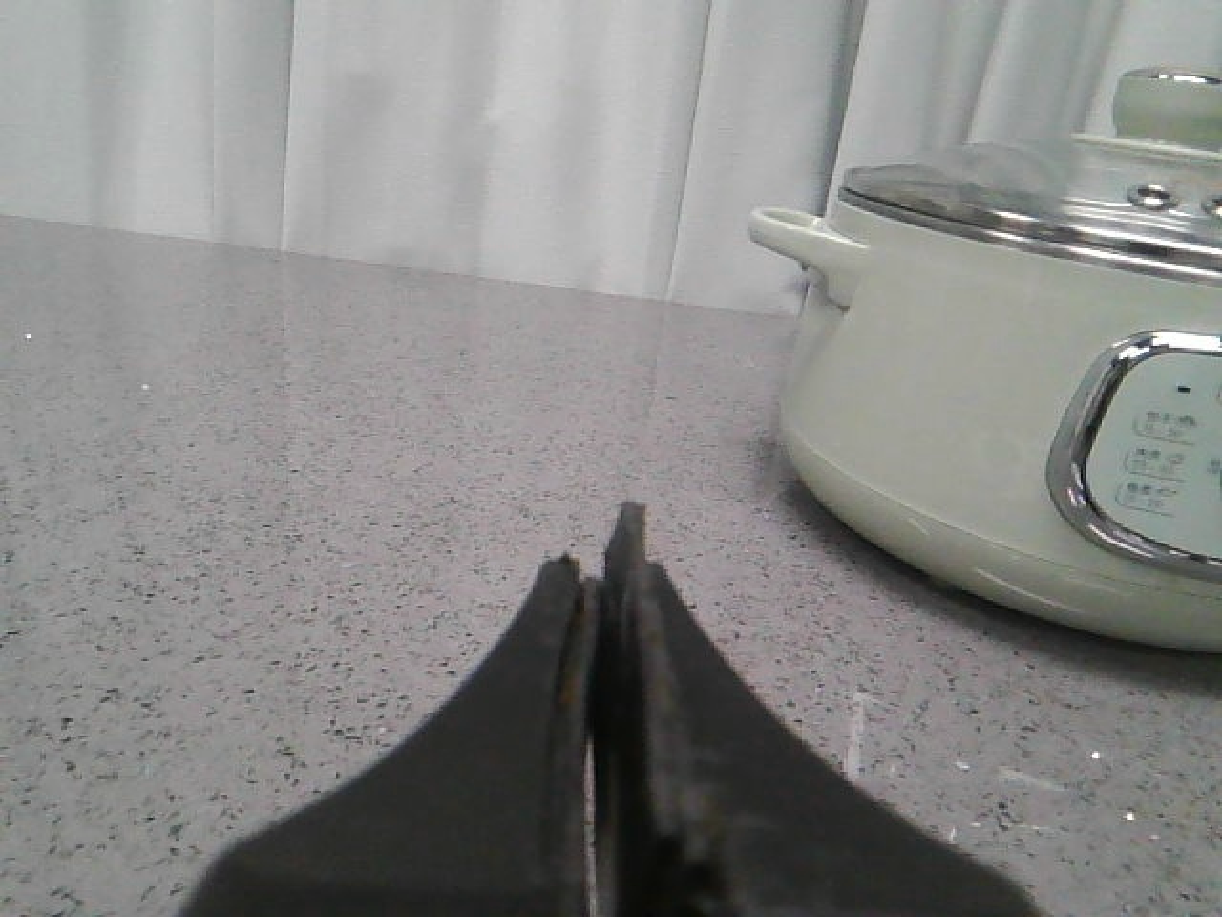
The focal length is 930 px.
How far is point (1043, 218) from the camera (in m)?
0.299
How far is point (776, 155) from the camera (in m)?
0.741
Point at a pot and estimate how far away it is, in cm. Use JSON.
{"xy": [1003, 396], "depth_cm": 30.5}
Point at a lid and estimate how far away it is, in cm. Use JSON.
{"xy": [1131, 201], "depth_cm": 30.3}
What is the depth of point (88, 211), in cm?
74.8
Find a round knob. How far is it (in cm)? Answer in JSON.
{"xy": [1165, 104], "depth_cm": 35.1}
